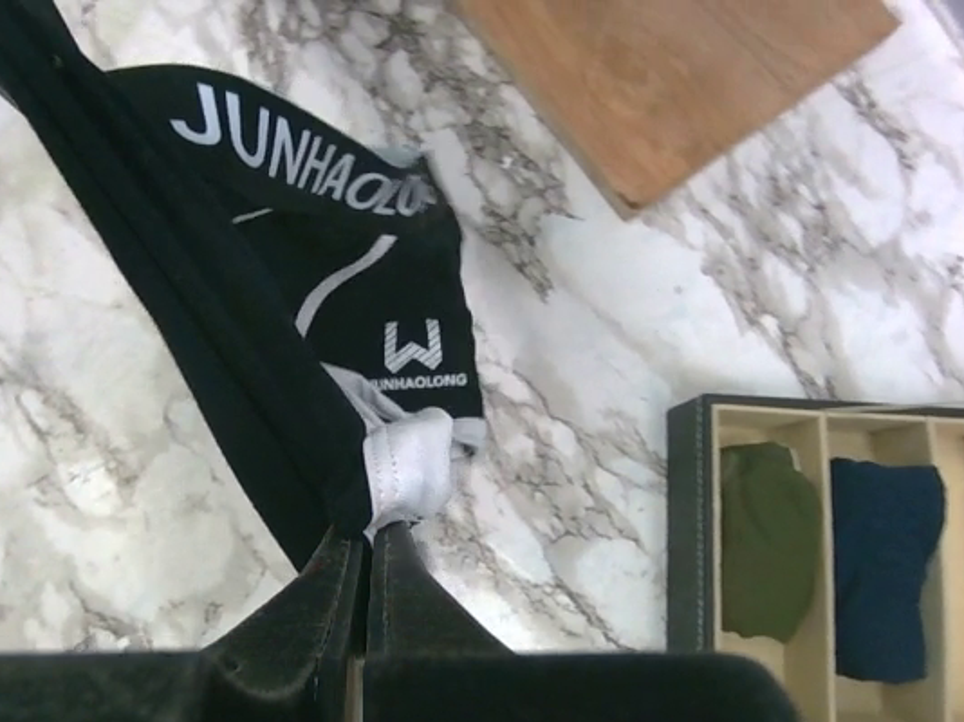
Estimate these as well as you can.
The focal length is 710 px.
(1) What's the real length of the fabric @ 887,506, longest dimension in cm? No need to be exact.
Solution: Approx. 11 centimetres.
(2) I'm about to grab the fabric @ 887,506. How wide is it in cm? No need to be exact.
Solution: Approx. 5 centimetres.
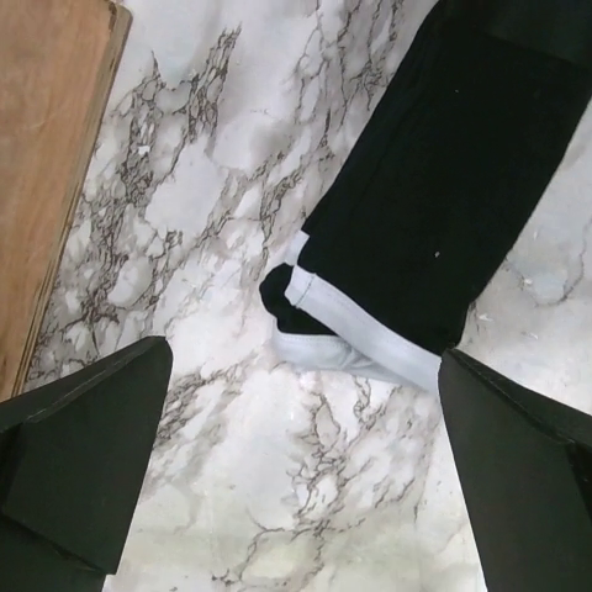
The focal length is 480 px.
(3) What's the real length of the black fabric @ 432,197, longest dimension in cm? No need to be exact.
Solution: Approx. 14 centimetres.
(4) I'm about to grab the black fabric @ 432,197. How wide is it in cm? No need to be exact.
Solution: Approx. 9 centimetres.
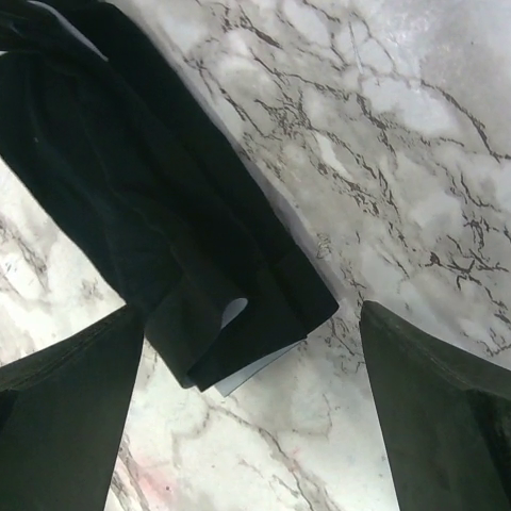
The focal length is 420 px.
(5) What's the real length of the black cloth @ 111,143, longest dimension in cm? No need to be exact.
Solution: Approx. 16 centimetres.
